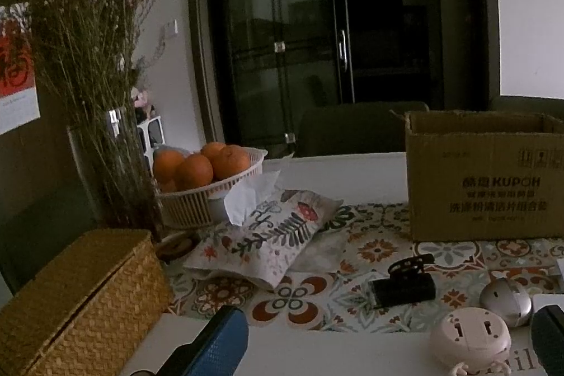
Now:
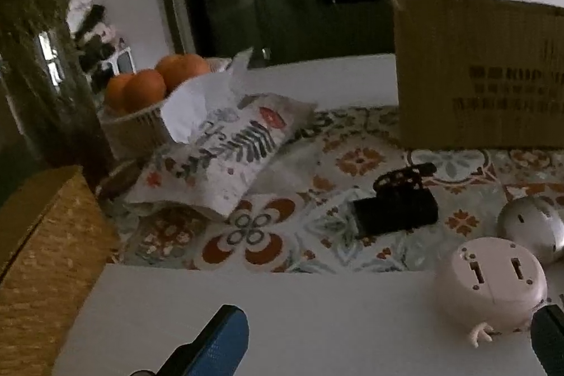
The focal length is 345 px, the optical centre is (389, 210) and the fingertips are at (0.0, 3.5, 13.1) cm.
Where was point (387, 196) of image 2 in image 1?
[398, 278]
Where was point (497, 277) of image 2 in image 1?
[472, 333]
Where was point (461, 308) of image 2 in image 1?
[446, 354]
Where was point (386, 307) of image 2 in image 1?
[393, 356]
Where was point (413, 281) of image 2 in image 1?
[414, 338]
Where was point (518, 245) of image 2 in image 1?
[491, 312]
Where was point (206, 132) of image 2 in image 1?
[257, 219]
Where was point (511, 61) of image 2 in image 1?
[495, 171]
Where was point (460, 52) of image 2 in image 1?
[455, 166]
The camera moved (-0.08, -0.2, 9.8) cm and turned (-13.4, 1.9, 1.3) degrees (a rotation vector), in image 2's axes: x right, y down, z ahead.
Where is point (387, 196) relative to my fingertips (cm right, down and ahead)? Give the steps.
Same point in image 1: (398, 278)
Lens distortion: small
Corrected for the turn = (398, 278) rotated by (13.4, -1.9, -1.3) degrees = (387, 196)
Parallax in x = 387 - 387 = 0 px, too small to triangulate
Depth by eye: about 26.7 cm
Right of the camera = (x - centre x) * depth / focal length = (387 - 389) * 26.7 / 345 = -0.2 cm
Down from the camera = (y - centre y) * depth / focal length = (196 - 210) * 26.7 / 345 = -1.1 cm
Offset = (right, down, depth) - fingertips = (-0.2, -1.1, 26.7) - (0.0, 3.5, 13.1) = (-0.2, -4.6, 13.6) cm
Between the fingers? no
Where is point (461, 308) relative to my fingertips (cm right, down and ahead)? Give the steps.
Same point in image 1: (446, 354)
Lens distortion: too large to triangulate
Depth by eye: about 18.5 cm
Right of the camera: about 4.0 cm
Down from the camera: about 5.5 cm
Offset = (right, down, depth) - fingertips = (4.0, 5.5, 18.5) - (0.0, 3.5, 13.1) = (4.0, 2.0, 5.4) cm
Between the fingers? no
